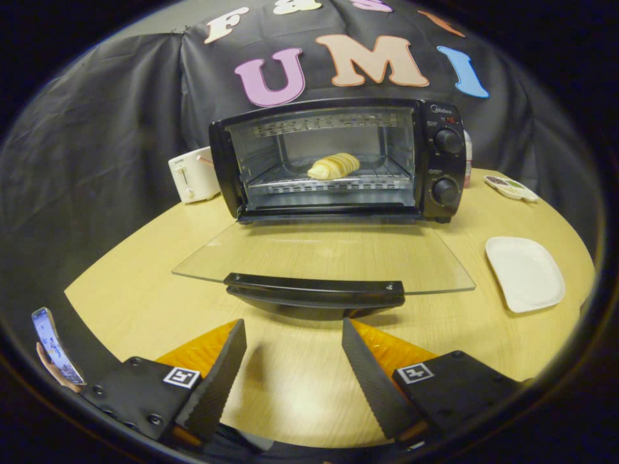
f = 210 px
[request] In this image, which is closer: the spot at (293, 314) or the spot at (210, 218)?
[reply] The spot at (293, 314).
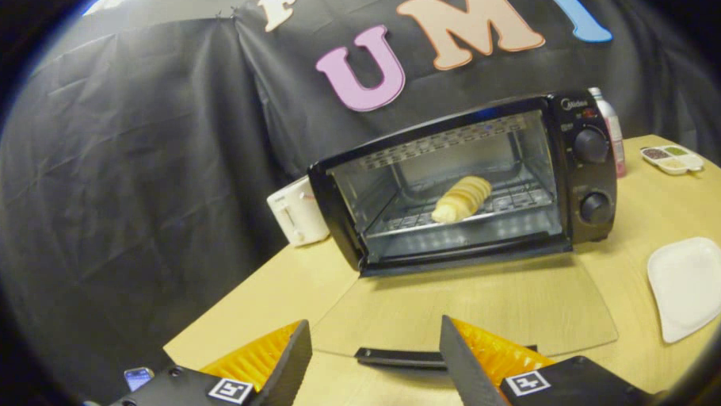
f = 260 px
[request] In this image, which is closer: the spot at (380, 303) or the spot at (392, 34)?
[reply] The spot at (380, 303).
